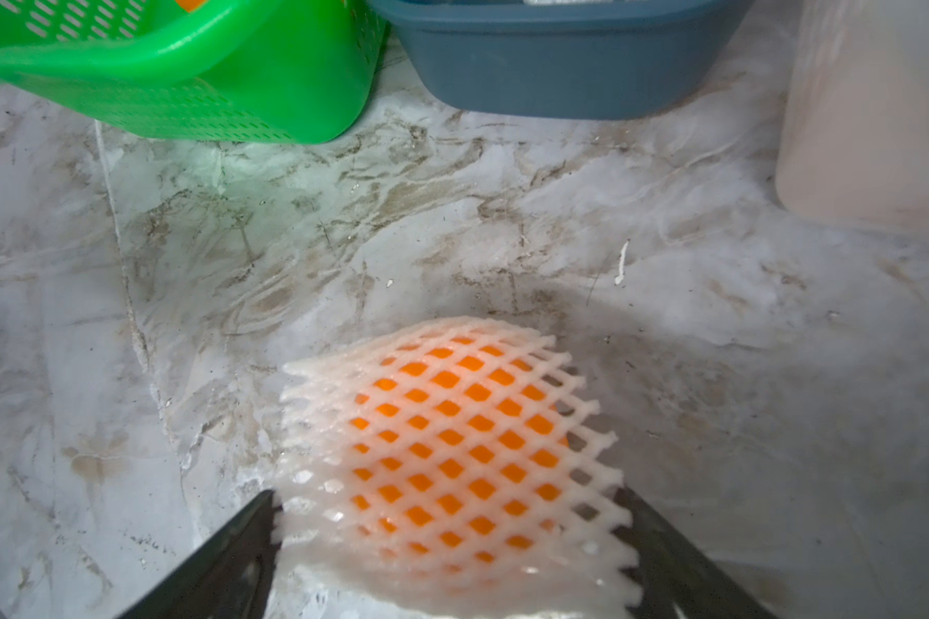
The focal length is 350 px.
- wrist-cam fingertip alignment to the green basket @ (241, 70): 0.083 metres left; 0.105 metres up
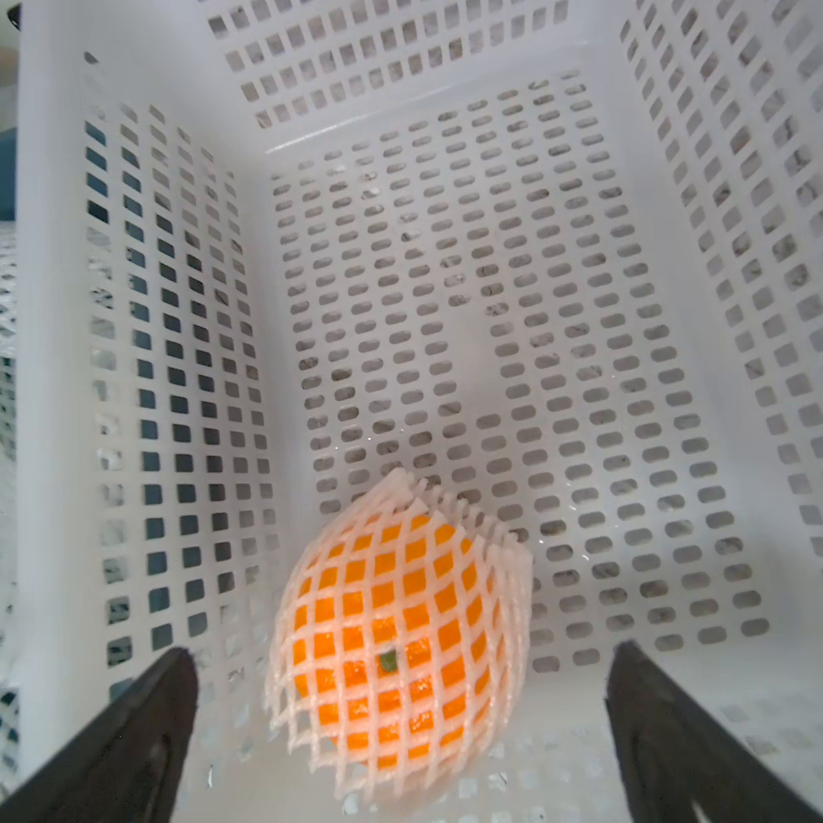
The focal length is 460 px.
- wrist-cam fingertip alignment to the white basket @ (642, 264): 0.107 metres right; 0.049 metres up
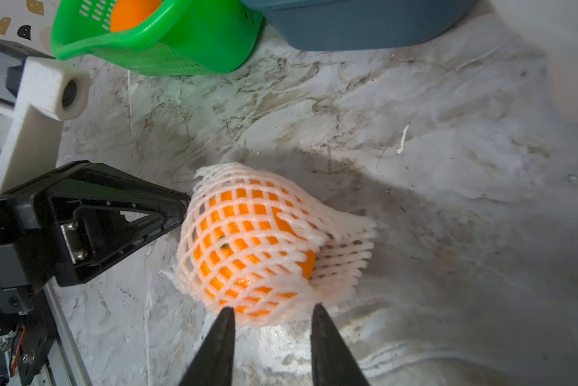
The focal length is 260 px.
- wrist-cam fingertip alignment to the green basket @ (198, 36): 0.061 metres left; 0.088 metres up
